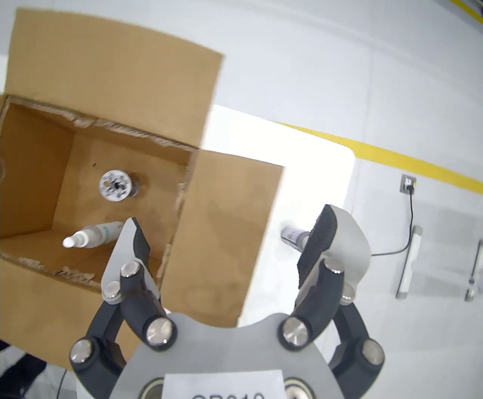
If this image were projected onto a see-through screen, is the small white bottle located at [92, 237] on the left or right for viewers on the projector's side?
left
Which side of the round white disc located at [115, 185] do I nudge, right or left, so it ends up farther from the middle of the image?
right
